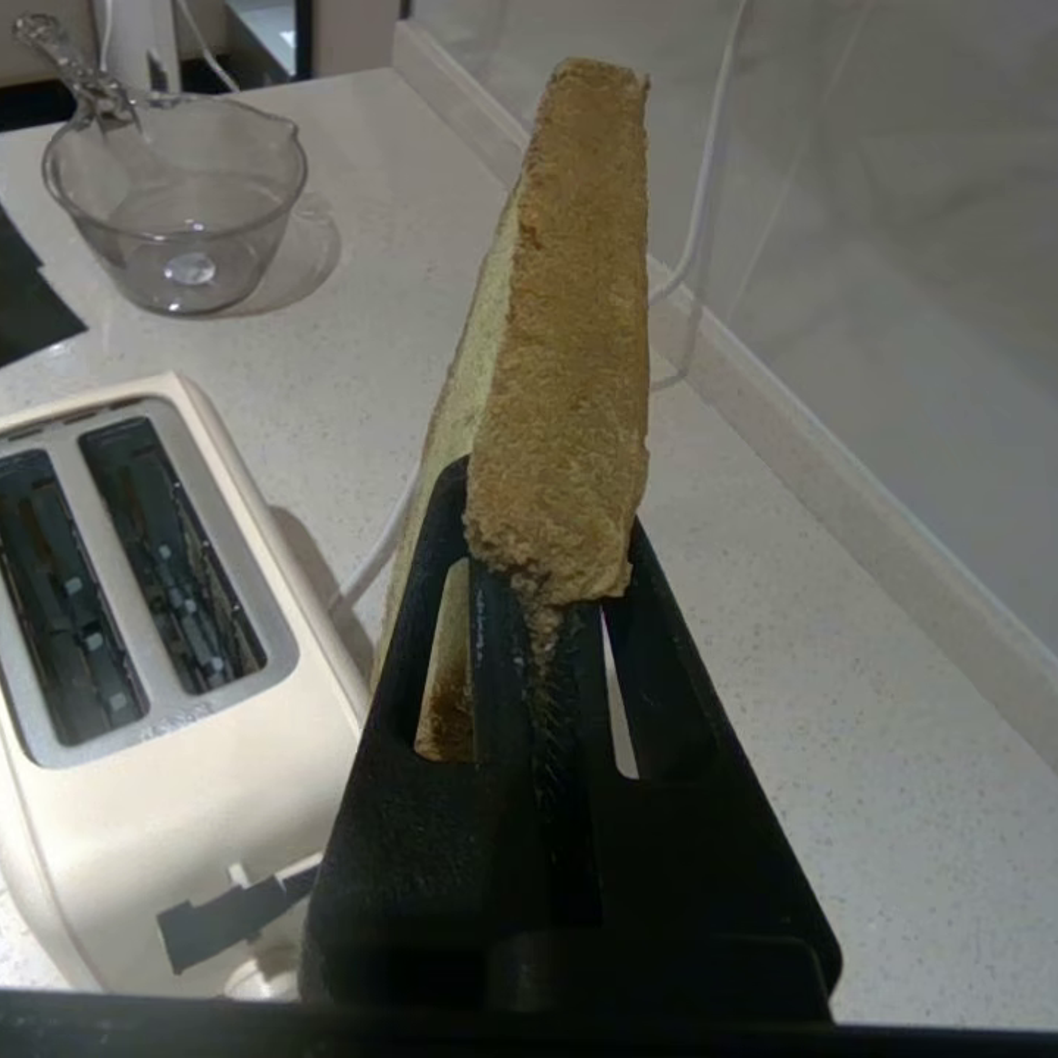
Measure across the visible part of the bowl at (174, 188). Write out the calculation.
Real size ≈ 16.0 cm
Endpoints: (174, 96), (174, 315)
Size in the image = 315 − 96 = 219 px
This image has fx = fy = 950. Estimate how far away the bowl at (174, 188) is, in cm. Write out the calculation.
Depth = focal length × real size / size in the image = 950 × 16.0 / 219 = 69.4 cm
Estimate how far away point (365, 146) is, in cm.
81.4
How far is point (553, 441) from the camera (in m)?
0.098
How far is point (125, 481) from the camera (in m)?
0.369
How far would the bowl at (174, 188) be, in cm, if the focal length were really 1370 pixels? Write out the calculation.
Depth = focal length × real size / size in the image = 1370 × 16.0 / 219 = 100.1 cm
